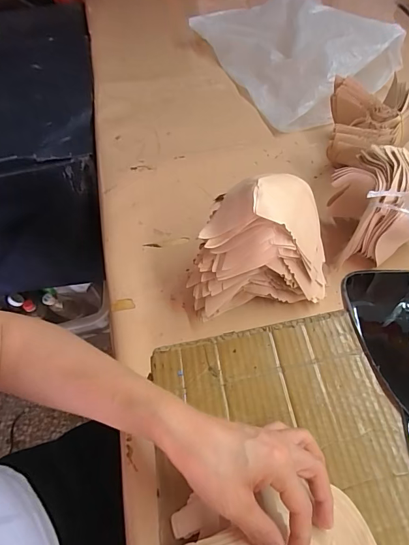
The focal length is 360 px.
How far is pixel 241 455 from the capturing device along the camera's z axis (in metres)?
0.26

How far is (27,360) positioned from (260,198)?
0.819ft

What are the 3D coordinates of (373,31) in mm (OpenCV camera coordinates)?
(286, -402, 567)

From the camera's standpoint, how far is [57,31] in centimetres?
94.9

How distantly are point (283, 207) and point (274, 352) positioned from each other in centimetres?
15.7

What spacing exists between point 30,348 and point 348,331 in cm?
31.2

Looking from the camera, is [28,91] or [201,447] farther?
[28,91]

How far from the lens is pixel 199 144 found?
24.34 inches

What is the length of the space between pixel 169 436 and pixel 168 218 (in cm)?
32.2

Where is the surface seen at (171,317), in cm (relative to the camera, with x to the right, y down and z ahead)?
(-3.1, 5.2, 43.8)

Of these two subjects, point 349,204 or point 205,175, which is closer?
point 349,204

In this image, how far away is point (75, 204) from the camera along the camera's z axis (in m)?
0.74

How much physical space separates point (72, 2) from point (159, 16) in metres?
0.25

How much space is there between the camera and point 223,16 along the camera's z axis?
29.64 inches

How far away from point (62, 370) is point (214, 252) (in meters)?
0.17

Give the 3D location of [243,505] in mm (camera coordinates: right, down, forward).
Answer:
(31, 166, 257)

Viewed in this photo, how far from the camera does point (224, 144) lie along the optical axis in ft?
2.00

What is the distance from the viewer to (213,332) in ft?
1.37

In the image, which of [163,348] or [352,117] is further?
[352,117]

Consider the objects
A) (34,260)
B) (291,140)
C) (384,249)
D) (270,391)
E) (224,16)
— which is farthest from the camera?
(34,260)

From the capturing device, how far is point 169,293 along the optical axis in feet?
1.49

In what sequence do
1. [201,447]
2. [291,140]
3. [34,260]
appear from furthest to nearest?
[34,260]
[291,140]
[201,447]

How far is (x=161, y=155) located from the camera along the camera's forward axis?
604 millimetres
